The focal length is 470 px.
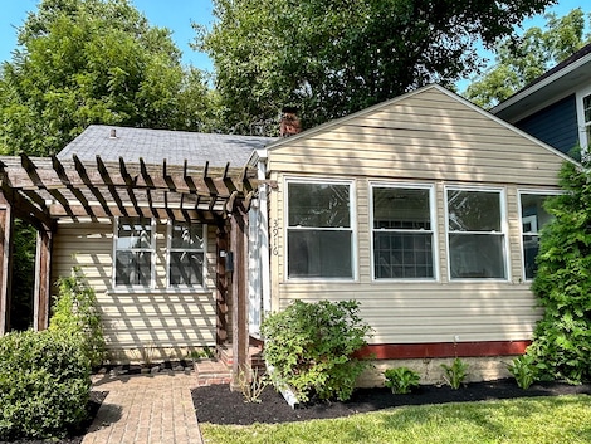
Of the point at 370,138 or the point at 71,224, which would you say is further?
the point at 71,224

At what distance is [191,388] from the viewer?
22.8ft

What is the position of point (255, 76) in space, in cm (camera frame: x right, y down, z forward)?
(-142, -515, 1663)

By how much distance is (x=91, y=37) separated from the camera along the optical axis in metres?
20.6

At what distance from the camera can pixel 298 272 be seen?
6.87 metres

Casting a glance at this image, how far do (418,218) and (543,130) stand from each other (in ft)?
19.1

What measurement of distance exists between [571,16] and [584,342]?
25.8 metres

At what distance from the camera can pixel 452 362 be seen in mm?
7192

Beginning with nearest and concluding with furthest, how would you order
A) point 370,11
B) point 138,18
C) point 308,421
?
1. point 308,421
2. point 370,11
3. point 138,18

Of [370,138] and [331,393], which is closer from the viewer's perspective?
[331,393]

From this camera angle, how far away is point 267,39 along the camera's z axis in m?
16.2

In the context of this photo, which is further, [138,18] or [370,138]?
[138,18]

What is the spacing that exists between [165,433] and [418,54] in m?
13.9

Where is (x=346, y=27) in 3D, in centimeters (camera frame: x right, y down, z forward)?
(147, -569, 1391)

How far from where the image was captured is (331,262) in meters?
7.05

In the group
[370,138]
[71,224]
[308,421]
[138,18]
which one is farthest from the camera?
[138,18]

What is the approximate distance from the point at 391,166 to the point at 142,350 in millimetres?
5809

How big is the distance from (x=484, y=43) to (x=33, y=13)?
2271cm

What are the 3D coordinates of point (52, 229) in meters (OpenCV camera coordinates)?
(-4.57, 0.15, 8.58)

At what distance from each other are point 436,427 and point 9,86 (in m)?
21.2

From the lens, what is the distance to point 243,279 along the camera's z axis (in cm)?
681

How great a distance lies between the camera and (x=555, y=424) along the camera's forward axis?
5.00 meters

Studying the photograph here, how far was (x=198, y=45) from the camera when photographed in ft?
72.5
